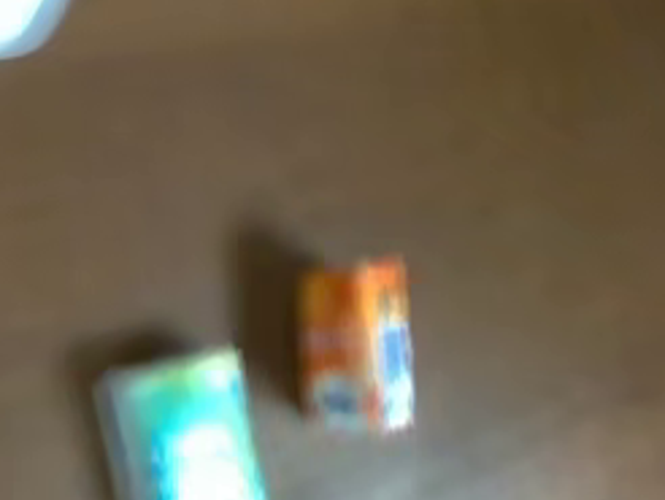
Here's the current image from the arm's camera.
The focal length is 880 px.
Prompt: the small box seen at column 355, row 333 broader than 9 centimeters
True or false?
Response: false

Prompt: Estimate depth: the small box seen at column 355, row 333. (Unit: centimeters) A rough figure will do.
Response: It's 40 centimeters away.

